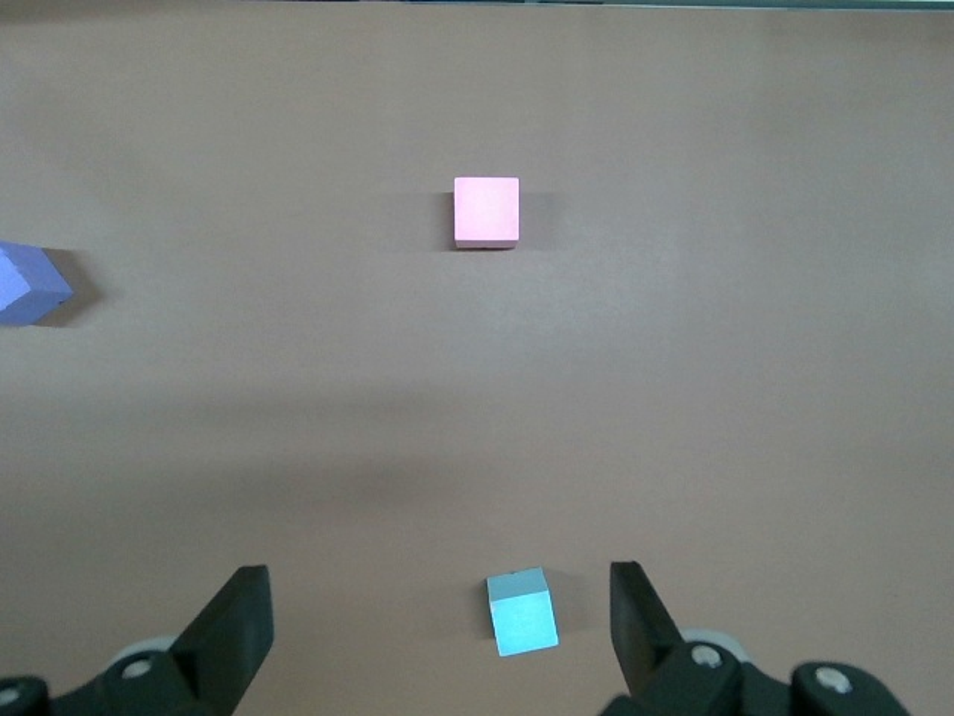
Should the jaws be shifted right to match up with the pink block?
Yes

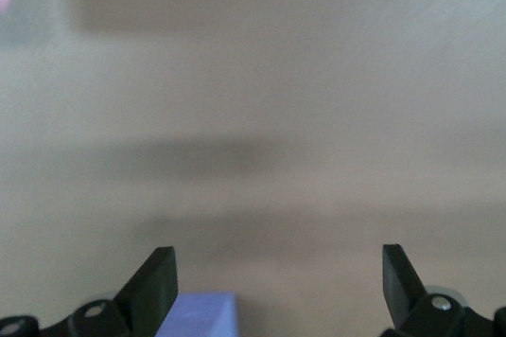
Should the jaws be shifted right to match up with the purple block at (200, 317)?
No

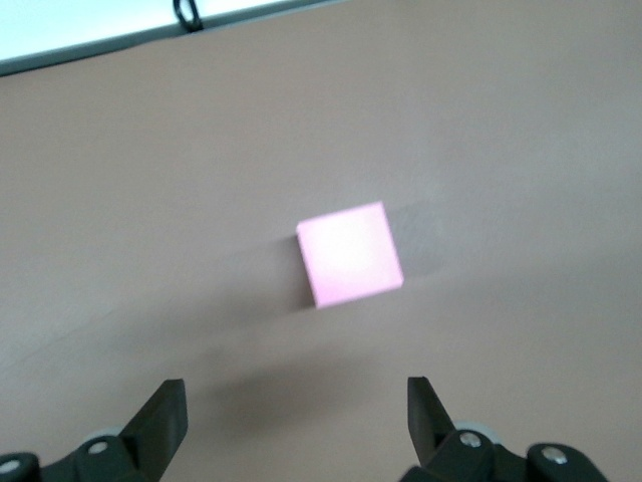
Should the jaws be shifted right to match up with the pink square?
Yes

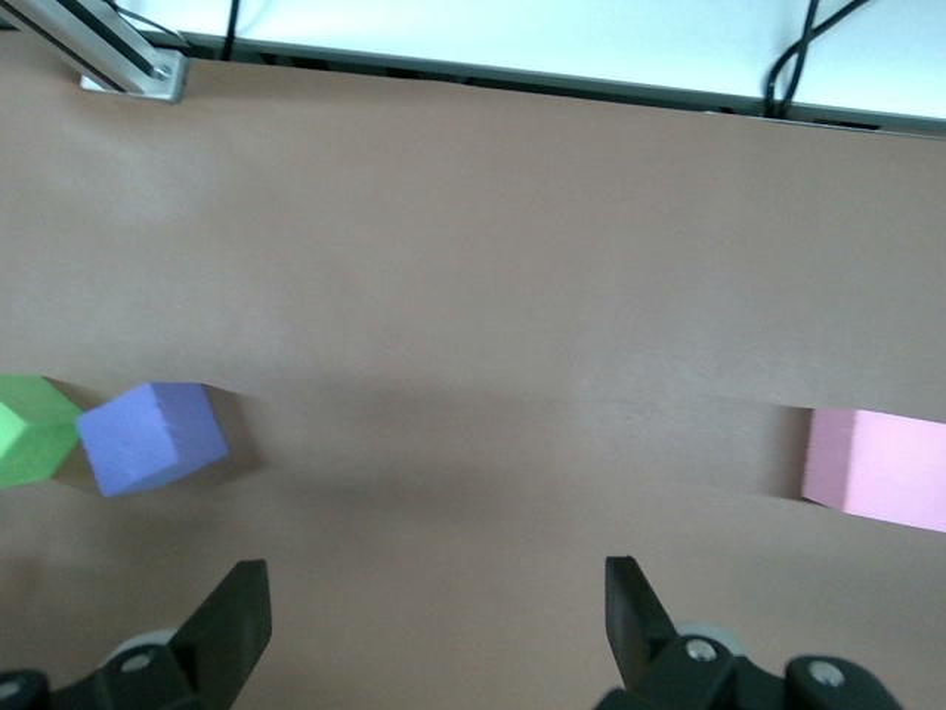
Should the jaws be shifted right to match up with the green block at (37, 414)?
No

